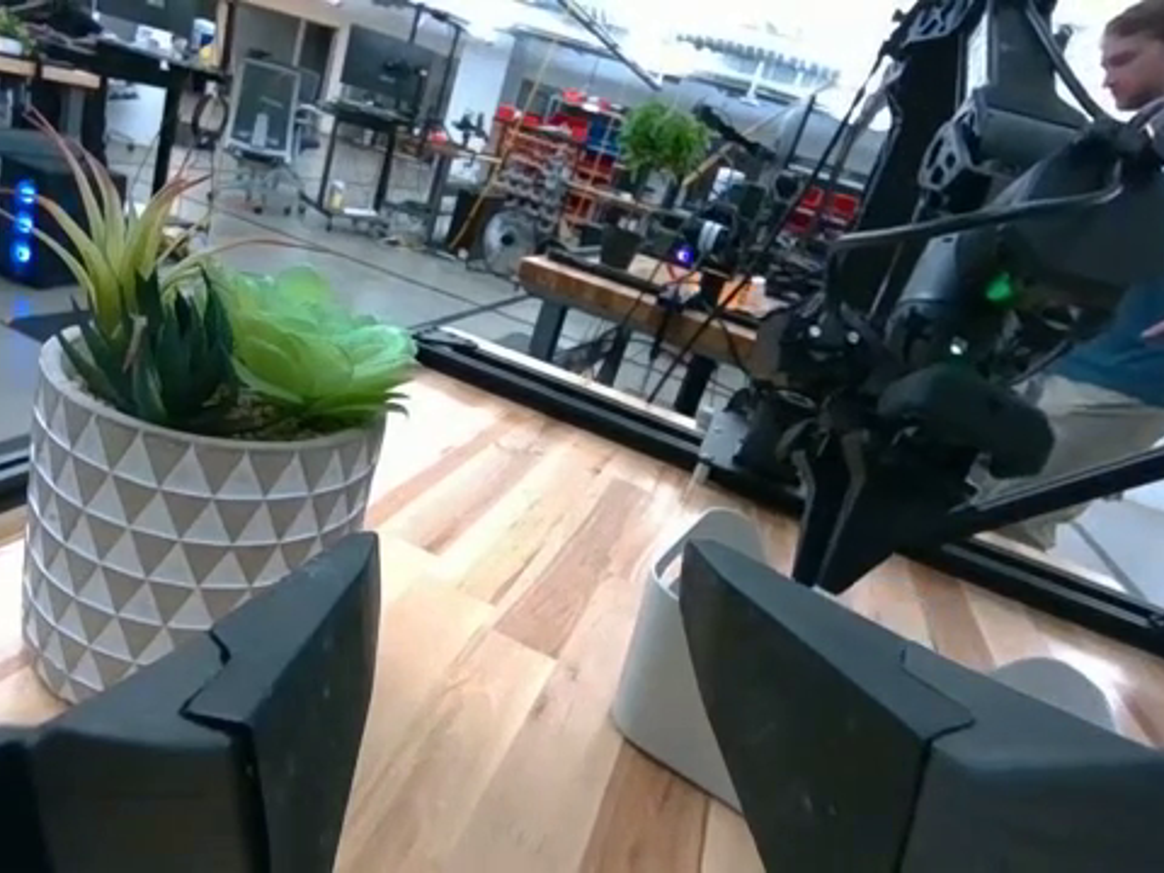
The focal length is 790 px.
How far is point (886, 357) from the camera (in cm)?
40.3
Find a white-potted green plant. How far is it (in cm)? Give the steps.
Location: (219, 384)
Opposite edges: (35, 420), (384, 433)
Span in the image = √((384 − 35)² + (433 − 420)²) = 349 px
Real span ≈ 12.0 cm
Distance = focal length × real span ÷ span in the image = 790 × 12.0 ÷ 349 = 27.2 cm
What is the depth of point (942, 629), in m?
0.572
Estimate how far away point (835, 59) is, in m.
3.810
